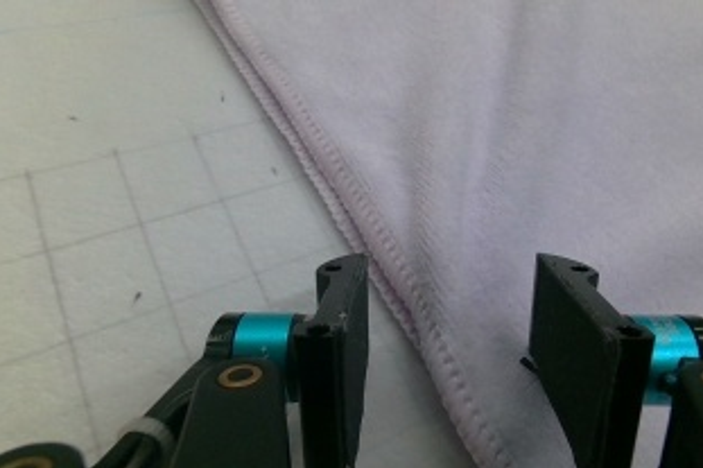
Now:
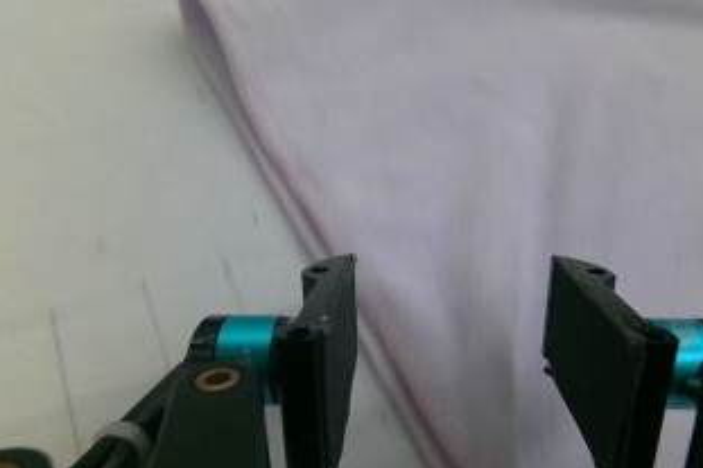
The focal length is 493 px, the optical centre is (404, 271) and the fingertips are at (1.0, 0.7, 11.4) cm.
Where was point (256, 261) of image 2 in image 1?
[223, 131]
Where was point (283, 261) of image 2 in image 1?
[249, 133]
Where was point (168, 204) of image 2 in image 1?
[137, 84]
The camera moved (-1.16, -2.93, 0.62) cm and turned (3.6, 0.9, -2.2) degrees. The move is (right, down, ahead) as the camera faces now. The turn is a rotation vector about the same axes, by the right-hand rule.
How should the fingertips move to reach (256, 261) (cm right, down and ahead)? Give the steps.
Same point in image 1: (223, 131)
Lens distortion: small
With the camera's turn undone = (223, 131) rotated by (-3.6, -0.9, 2.2) degrees = (222, 156)
Shift in y = 156 - 261 = -105 px
Pixels from centre = 156 - 271 = -115 px
Depth = (focal length · move down - pixels from centre · move ahead) / shift = (493 · (-2.93) - (-115) · 0.62) / (-105) = (-1444.49 - (-71.3)) / (-105) = -1373.19 / (-105) = 13.1 cm
Right of the camera = (x - centre x) · depth / focal length = (256 - 404) · 13.1 / 493 = -3.9 cm
Down from the camera = (y - centre y) · depth / focal length = (261 - 271) · 13.1 / 493 = -0.3 cm
Offset = (right, down, depth) - fingertips = (-3.9, -0.3, 13.1) - (1.0, 0.7, 11.4) = (-4.9, -1.0, 1.7) cm
Would the fingertips close on that exact spot? no
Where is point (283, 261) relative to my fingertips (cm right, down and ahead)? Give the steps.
Same point in image 1: (249, 133)
Lens distortion: small
With the camera's turn undone = (249, 133) rotated by (-3.6, -0.9, 2.2) degrees = (248, 159)
Shift in y = 159 - 261 = -102 px
Pixels from centre = 159 - 271 = -112 px
Depth = (focal length · move down - pixels from centre · move ahead) / shift = (493 · (-2.93) - (-112) · 0.62) / (-102) = (-1444.49 - (-69.44)) / (-102) = -1375.05 / (-102) = 13.5 cm
Right of the camera = (x - centre x) · depth / focal length = (283 - 404) · 13.5 / 493 = -3.3 cm
Down from the camera = (y - centre y) · depth / focal length = (261 - 271) · 13.5 / 493 = -0.3 cm
Offset = (right, down, depth) - fingertips = (-3.3, -0.3, 13.5) - (1.0, 0.7, 11.4) = (-4.3, -1.0, 2.1) cm
Would the fingertips close on that exact spot? no
